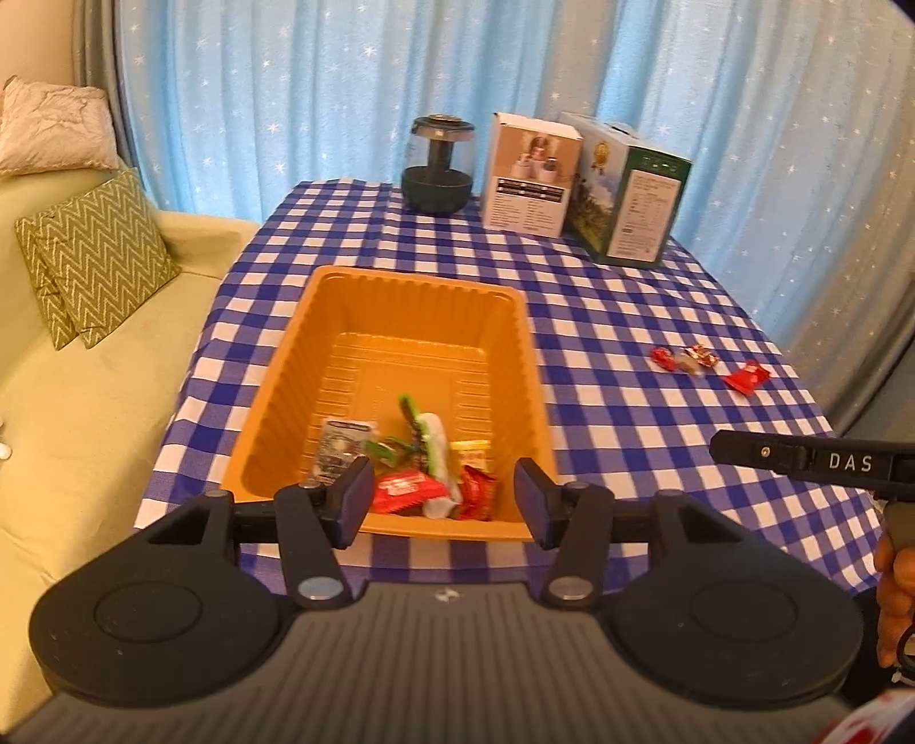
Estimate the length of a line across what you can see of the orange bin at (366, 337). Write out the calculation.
Real size ≈ 21.5 cm
Edge pixels: (261, 385), (547, 424)
Size in the image = √((547 - 261)² + (424 - 385)²) = 289 px
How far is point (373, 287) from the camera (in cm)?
42.5
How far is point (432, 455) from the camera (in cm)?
31.8
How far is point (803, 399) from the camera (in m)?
0.463
